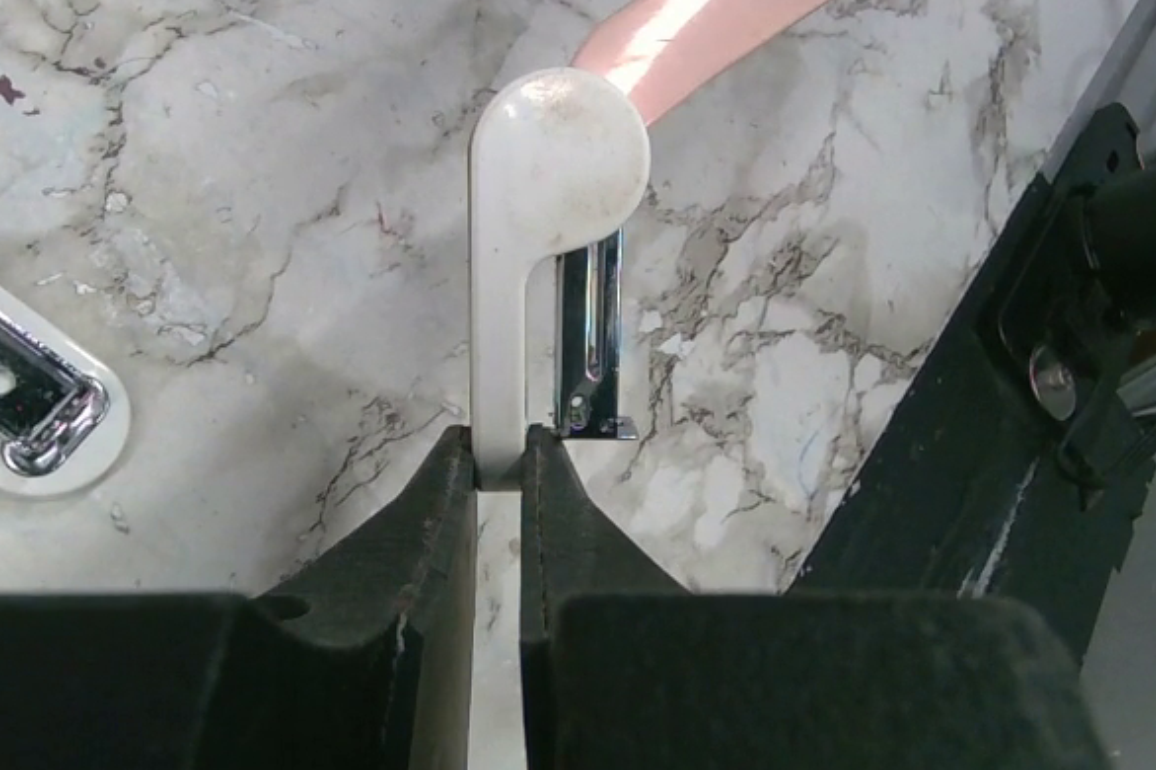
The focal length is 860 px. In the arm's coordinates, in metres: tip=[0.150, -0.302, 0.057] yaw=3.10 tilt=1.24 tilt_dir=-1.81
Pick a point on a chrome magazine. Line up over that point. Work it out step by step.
Chrome magazine: at (592, 330)
Spot straight below the gripper: (502, 446)
Error right in the image ≈ 0.000 m
Error up in the image ≈ 0.014 m
Image right, in the arm's axes = (cos(yaw), sin(yaw)) = (cos(3.10), sin(3.10)) = (-0.999, 0.042)
Image up, in the arm's axes = (-sin(yaw), cos(yaw)) = (-0.042, -0.999)
Move = error right × image right + error up × image up = 0.000 × (-0.999, 0.042) + 0.014 × (-0.042, -0.999) = (-0.001, -0.014) m
Target = tip + move = (0.150, -0.302) + (-0.001, -0.014) = (0.149, -0.316) m
Length of the move = √((-0.001)² + (-0.014)²) = 0.014 m
Lined up before the move (within 0.02 m)? 0.014 < 0.02, so yes
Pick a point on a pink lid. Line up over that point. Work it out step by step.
Pink lid: at (728, 2)
Spot straight below the gripper: (502, 446)
Error right in the image ≈ 0.005 m
Error up in the image ≈ 0.055 m
Image right, in the arm's axes = (cos(yaw), sin(yaw)) = (cos(3.10), sin(3.10)) = (-0.999, 0.042)
Image up, in the arm's axes = (-sin(yaw), cos(yaw)) = (-0.042, -0.999)
Move = error right × image right + error up × image up = 0.005 × (-0.999, 0.042) + 0.055 × (-0.042, -0.999) = (-0.007, -0.055) m
Target = tip + move = (0.150, -0.302) + (-0.007, -0.055) = (0.143, -0.357) m
Length of the move = √((-0.007)² + (-0.055)²) = 0.055 m
Lined up before the move (within 0.02 m)? 0.055 ≥ 0.02, so no
